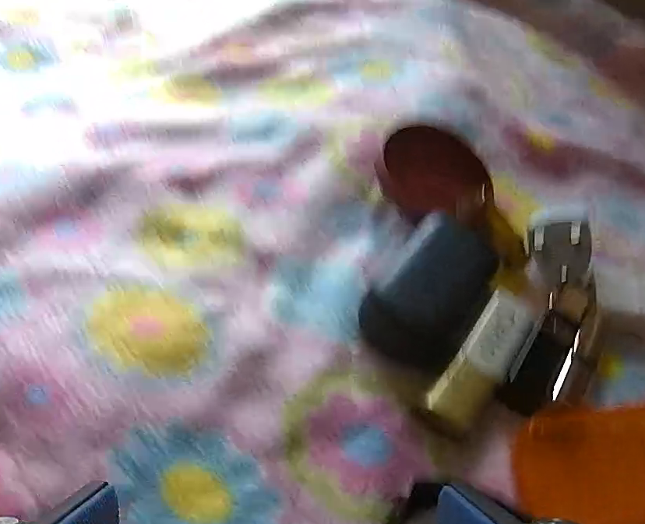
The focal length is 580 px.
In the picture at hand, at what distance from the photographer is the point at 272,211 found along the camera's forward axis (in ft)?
1.046

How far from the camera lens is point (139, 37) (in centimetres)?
47.3

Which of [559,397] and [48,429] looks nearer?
[48,429]

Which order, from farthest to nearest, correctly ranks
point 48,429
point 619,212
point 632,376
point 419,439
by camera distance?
point 619,212
point 632,376
point 419,439
point 48,429

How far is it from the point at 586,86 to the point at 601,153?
0.138 meters

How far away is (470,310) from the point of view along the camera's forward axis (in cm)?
27.6

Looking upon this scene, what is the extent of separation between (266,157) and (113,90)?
147 mm

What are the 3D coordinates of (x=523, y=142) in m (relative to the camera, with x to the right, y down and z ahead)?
(0.140, -0.087, 0.388)

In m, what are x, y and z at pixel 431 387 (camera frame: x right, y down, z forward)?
(0.049, 0.055, 0.254)

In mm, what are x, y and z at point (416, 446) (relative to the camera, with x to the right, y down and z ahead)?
(42, 80, 245)

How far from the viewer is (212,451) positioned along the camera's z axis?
22.7 cm

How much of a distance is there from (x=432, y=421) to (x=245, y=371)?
0.086 m

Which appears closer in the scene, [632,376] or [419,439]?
[419,439]

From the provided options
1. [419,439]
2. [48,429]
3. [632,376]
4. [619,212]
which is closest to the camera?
[48,429]

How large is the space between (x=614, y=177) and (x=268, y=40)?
0.286 metres

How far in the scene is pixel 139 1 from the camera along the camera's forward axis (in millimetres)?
517

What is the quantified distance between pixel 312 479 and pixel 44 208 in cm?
20.4

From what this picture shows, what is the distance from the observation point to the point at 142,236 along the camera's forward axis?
29.6 cm

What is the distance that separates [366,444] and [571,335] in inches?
4.89

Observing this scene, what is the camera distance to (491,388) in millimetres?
256

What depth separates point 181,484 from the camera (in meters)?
0.216

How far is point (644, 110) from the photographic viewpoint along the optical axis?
0.518 meters

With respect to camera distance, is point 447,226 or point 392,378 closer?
point 392,378
